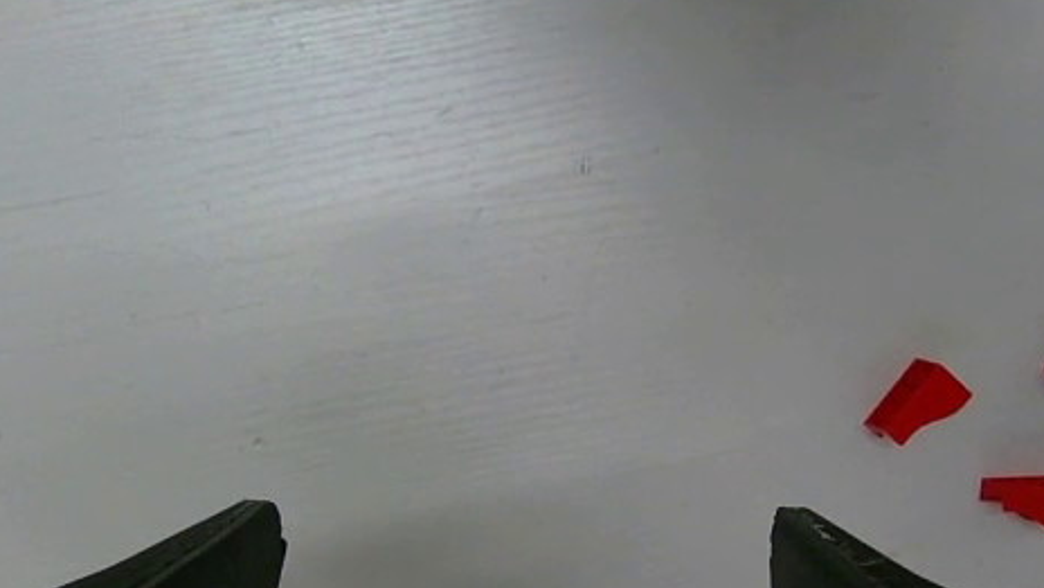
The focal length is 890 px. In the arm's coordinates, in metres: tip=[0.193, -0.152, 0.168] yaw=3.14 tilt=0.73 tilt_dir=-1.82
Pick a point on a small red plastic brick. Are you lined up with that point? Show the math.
Small red plastic brick: pixel (925, 395)
Where the gripper would land if it went straight down: (443, 392)
Error right in the picture ≈ 0.172 m
Error up in the picture ≈ -0.004 m
Picture right, in the arm's axes = (cos(yaw), sin(yaw)) = (cos(3.14), sin(3.14)) = (-1.000, 0.002)
Picture up, in the arm's axes = (-sin(yaw), cos(yaw)) = (-0.002, -1.000)
Move = error right × picture right + error up × picture up = 0.172 × (-1.000, 0.002) + (-0.004) × (-0.002, -1.000) = (-0.172, 0.004) m
Target = tip + move = (0.193, -0.152) + (-0.172, 0.004) = (0.021, -0.148) m
Distance to move = √((-0.172)² + 0.004²) = 0.172 m
Lined up (within 0.02 m)? 0.172 ≥ 0.02, so no
